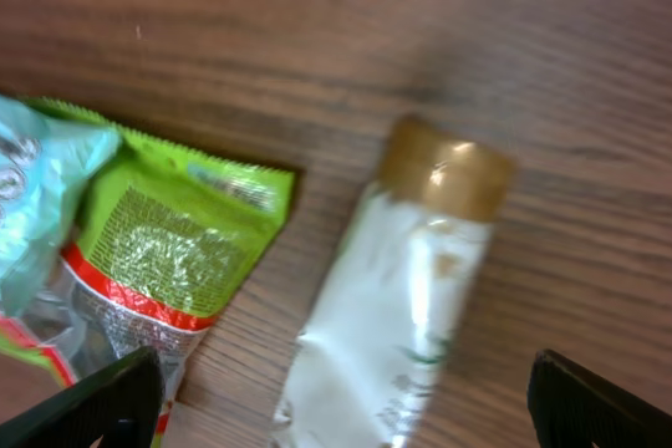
Someone faces the lens and wants the green packet at 182,215. Starting from the gold cap at 442,172, which way should they reach, their left or right?
[a] right
[b] left
[a]
Which side, right or left, should the arm veer to avoid clipping the gold cap at 442,172?
[a] right
[b] left
[b]
From the camera's perspective, should a hand pushing the green packet at 182,215 sideways toward the gripper start on its left or right side?
[a] left
[b] right
[a]
